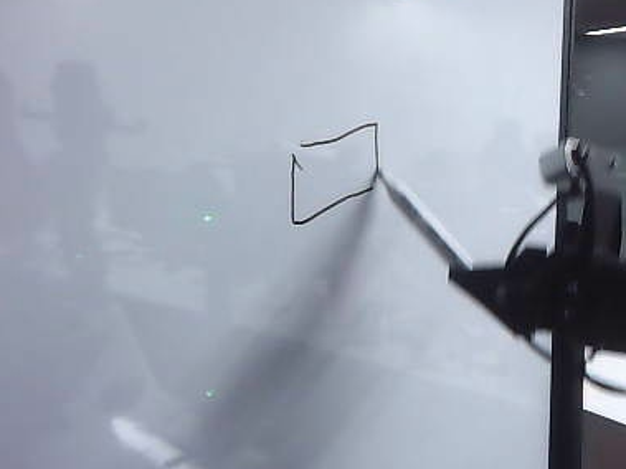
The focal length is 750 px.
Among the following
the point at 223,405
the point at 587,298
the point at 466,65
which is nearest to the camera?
the point at 587,298

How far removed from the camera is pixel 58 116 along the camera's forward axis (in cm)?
45.9

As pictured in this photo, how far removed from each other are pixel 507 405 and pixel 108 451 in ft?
1.30

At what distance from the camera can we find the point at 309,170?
564mm

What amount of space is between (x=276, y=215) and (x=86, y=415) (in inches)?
7.13

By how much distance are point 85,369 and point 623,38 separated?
325.1cm

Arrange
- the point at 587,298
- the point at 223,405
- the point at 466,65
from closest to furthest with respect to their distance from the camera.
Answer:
1. the point at 587,298
2. the point at 223,405
3. the point at 466,65

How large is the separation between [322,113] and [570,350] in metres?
0.39

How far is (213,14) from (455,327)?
341 millimetres

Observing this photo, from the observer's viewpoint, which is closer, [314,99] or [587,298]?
[587,298]

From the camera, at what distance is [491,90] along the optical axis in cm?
66.7

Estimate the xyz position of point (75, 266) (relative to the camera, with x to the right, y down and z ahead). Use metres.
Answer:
(-0.141, 0.020, 0.472)

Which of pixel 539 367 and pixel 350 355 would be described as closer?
pixel 350 355

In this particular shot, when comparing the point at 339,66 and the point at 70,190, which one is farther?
the point at 339,66

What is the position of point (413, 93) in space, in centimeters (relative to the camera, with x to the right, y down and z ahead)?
(8.3, -11.7, 61.5)

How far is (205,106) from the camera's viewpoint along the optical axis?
1.677 feet

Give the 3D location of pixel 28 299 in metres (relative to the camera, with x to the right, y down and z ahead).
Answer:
(-0.162, 0.038, 0.459)

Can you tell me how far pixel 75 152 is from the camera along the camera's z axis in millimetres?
466

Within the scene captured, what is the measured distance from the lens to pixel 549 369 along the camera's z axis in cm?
75.8

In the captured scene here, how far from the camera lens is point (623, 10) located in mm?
3201

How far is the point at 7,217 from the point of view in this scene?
448 millimetres

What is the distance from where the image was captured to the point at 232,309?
53.8 cm

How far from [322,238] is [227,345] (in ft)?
0.36
